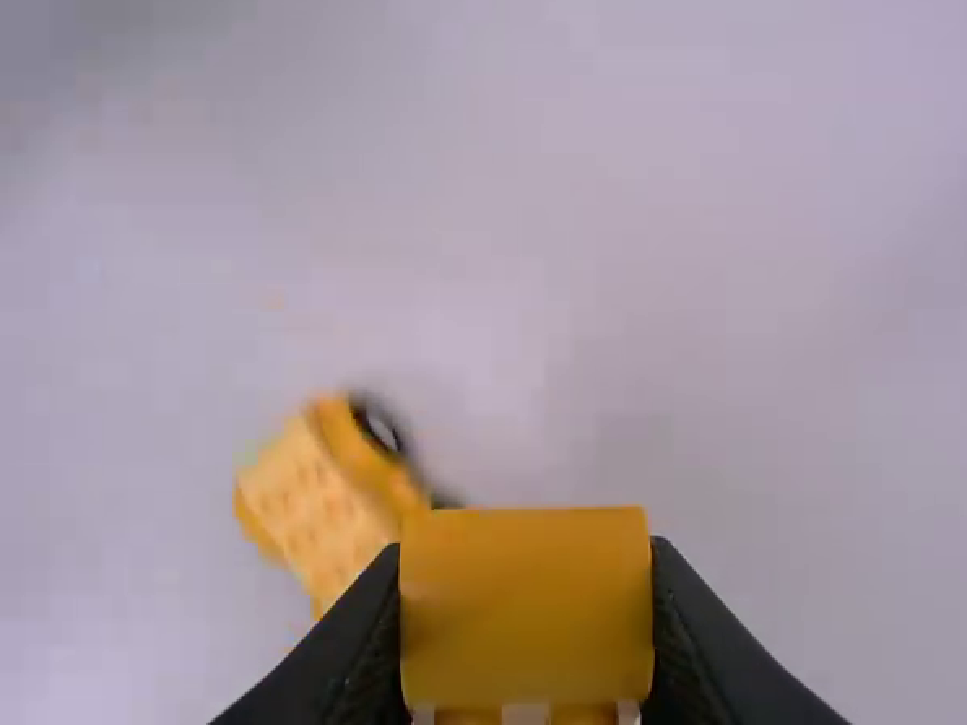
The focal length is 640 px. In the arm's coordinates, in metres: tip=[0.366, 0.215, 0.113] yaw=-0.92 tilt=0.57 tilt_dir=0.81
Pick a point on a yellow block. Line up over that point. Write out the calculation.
Yellow block: at (527, 603)
Spot straight below the gripper: (524, 576)
Offset right in the image ≈ 0.003 m
Offset up in the image ≈ 0.000 m
Image right, in the arm's axes = (cos(yaw), sin(yaw)) = (cos(-0.92), sin(-0.92)) = (0.606, -0.796)
Image up, in the arm's axes = (-sin(yaw), cos(yaw)) = (0.796, 0.606)
Move = offset right × image right + offset up × image up = 0.003 × (0.606, -0.796) + 0.000 × (0.796, 0.606) = (0.002, -0.002) m
Target = tip + move = (0.366, 0.215) + (0.002, -0.002) = (0.368, 0.213) m
Length of the move = √(0.002² + (-0.002)²) = 0.003 m
Lined up before moving (within 0.02 m)? 0.003 < 0.02, so yes
